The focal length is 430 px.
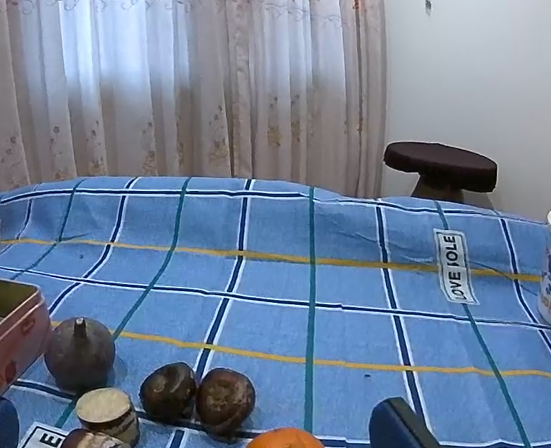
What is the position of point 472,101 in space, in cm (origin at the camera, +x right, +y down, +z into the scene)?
(118.6, -73.4, 226.2)

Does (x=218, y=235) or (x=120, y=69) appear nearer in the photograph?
(x=218, y=235)

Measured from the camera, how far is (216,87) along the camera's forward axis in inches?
58.29

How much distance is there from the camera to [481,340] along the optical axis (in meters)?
0.33

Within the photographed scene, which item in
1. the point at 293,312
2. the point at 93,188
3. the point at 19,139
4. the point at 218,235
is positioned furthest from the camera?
the point at 19,139

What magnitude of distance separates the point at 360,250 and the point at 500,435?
25.2 centimetres

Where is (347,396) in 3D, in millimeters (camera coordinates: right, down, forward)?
(52, 113, 268)

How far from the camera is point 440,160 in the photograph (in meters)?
1.99

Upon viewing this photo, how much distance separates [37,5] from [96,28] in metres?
0.21

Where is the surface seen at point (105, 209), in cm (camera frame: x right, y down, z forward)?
(-21.0, -2.1, 50.4)

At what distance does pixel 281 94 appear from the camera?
181.3 centimetres

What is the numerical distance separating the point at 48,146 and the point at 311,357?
107.2 cm

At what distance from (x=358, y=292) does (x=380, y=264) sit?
0.05 m

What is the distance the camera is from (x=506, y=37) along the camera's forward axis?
2.02m

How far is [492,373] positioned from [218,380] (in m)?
0.21

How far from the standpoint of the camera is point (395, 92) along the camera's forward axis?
8.133 ft

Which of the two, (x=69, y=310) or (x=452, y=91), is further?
(x=452, y=91)

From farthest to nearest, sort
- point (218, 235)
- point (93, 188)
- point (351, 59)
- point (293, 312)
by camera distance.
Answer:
point (351, 59) > point (93, 188) > point (218, 235) > point (293, 312)

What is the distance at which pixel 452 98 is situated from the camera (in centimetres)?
232.6

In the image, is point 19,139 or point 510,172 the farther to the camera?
point 510,172

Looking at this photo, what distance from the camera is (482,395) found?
26.5 cm

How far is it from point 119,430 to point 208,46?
57.28 inches

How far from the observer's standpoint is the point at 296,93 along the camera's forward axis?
75.86 inches
